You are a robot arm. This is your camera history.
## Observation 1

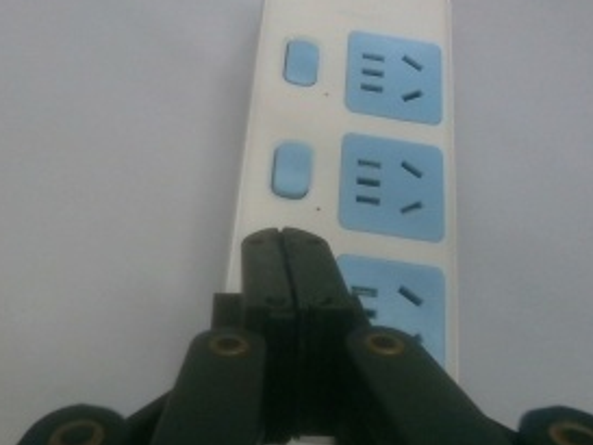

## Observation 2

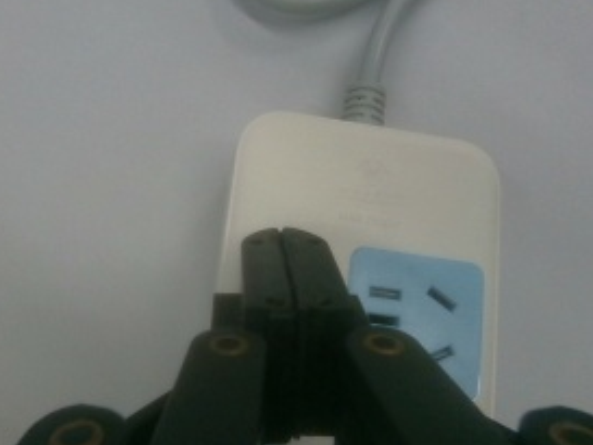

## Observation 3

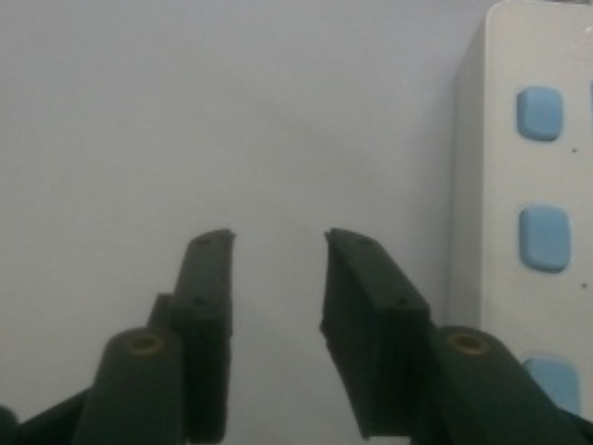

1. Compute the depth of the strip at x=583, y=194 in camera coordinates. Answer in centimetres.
14.4 cm
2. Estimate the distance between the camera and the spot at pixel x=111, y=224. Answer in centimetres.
16.2 cm
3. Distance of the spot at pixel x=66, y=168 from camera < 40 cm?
Yes
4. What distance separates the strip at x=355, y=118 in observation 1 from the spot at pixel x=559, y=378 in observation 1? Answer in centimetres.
12.1 cm
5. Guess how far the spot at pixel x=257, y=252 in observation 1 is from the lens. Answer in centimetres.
10.1 cm
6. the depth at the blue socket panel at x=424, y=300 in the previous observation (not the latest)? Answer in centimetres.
12.1 cm
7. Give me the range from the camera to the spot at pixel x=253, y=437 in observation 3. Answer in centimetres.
13.7 cm
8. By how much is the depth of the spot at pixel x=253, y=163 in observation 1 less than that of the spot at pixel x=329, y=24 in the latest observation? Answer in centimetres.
5.7 cm
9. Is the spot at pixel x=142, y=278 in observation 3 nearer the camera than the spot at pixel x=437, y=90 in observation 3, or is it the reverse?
The spot at pixel x=142, y=278 in observation 3
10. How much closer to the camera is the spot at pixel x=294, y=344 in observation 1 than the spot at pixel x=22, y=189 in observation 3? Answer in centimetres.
8.6 cm
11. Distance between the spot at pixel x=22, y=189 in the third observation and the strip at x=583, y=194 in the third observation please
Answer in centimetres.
18.4 cm
